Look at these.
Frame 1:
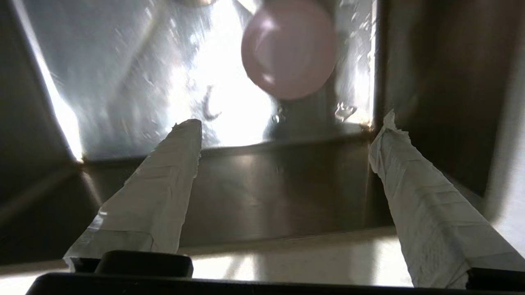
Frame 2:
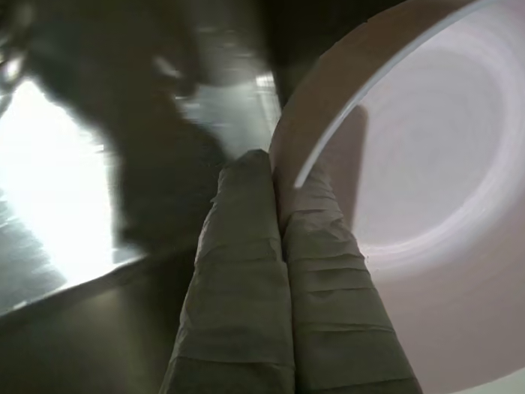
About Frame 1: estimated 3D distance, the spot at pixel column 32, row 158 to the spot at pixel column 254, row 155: 31 cm
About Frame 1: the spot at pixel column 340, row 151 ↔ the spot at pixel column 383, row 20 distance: 18 cm
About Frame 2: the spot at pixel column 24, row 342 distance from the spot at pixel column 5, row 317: 3 cm
